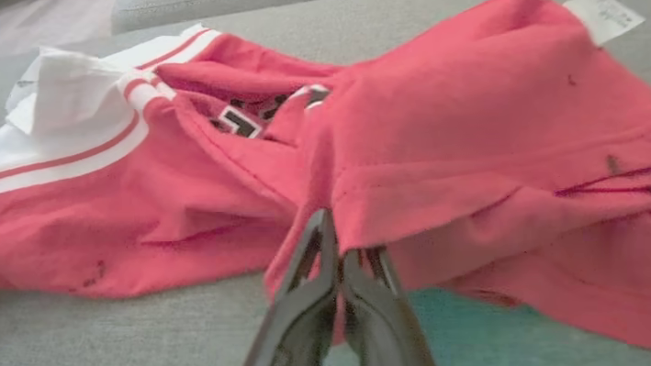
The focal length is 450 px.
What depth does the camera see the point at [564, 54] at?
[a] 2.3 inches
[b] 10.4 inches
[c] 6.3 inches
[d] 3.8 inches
c
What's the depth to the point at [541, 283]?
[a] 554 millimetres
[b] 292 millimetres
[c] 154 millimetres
c
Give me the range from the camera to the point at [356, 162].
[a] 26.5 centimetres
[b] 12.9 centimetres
b
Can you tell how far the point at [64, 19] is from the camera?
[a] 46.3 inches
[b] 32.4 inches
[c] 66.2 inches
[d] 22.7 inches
c
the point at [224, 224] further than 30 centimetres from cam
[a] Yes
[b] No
b
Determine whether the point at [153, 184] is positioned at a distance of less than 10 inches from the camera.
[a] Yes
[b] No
a
